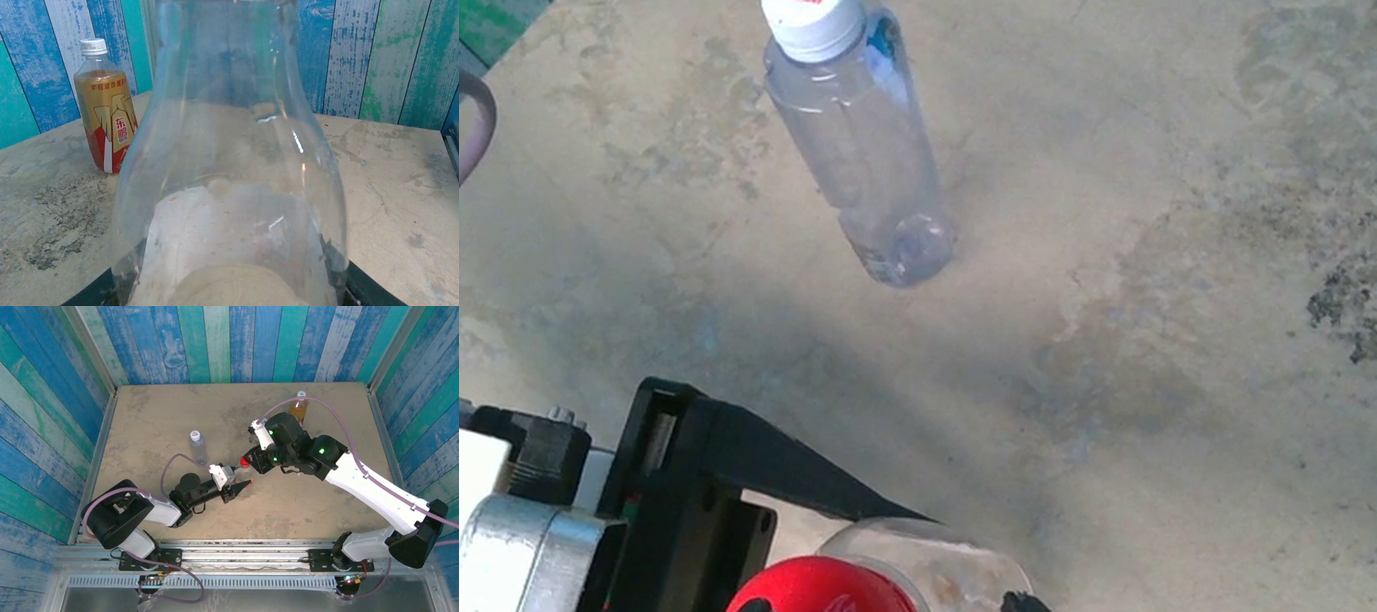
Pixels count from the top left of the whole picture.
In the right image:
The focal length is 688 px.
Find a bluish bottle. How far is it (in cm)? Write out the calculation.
Location: (857, 141)
Edges: (797, 145), (921, 114)
Apparent size = √((921 − 797)² + (145 − 114)²) = 128 px
Actual size ≈ 5.3 cm
Distance = focal length × actual size / apparent size = 688 × 5.3 / 128 = 28.5 cm
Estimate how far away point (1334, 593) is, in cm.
29.7
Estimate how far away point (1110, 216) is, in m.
0.373
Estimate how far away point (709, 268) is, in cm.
43.0
